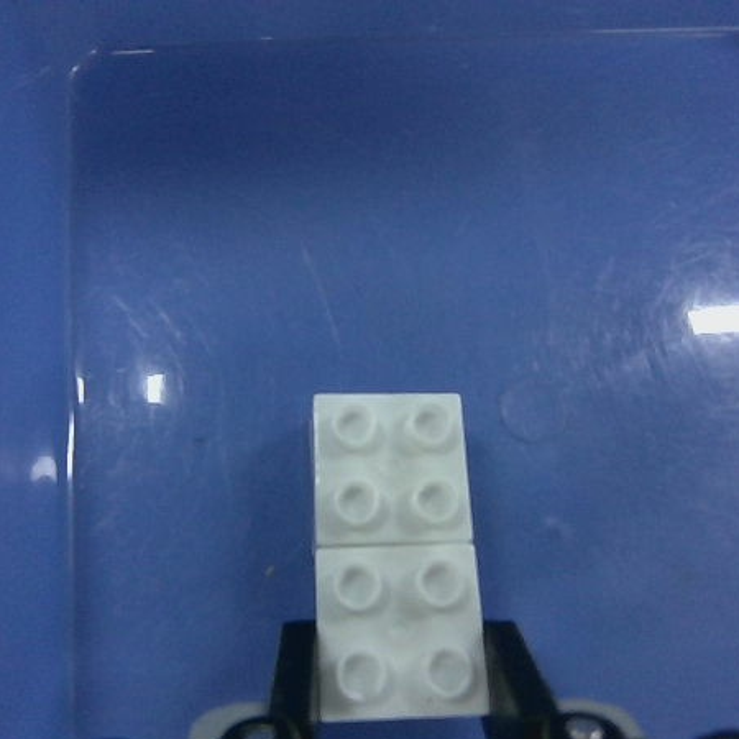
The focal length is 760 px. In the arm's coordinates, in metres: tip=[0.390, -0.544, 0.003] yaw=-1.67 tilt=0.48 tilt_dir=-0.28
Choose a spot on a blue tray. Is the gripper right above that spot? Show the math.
Blue tray: at (199, 217)
Spot straight below the gripper: (401, 674)
Gap right in the image ≈ -0.048 m
Gap up in the image ≈ 0.111 m
Image right, in the arm's axes = (cos(yaw), sin(yaw)) = (cos(-1.67), sin(-1.67)) = (-0.099, -0.995)
Image up, in the arm's axes = (-sin(yaw), cos(yaw)) = (0.995, -0.099)
Move = gap right × image right + gap up × image up = -0.048 × (-0.099, -0.995) + 0.111 × (0.995, -0.099) = (0.115, 0.037) m
Goal = tip + move = (0.390, -0.544) + (0.115, 0.037) = (0.505, -0.507) m
Length of the move = √(0.115² + 0.037²) = 0.121 m
Lined up (within 0.02 m)? 0.121 ≥ 0.02, so no
